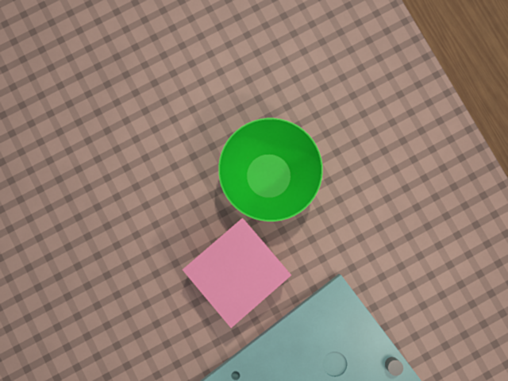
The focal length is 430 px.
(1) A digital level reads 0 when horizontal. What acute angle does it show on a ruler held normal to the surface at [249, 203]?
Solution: about 29 degrees
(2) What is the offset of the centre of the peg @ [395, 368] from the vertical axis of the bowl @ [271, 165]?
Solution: about 0.232 metres
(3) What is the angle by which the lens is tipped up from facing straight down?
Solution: about 5 degrees
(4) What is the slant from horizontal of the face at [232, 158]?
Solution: about 63 degrees
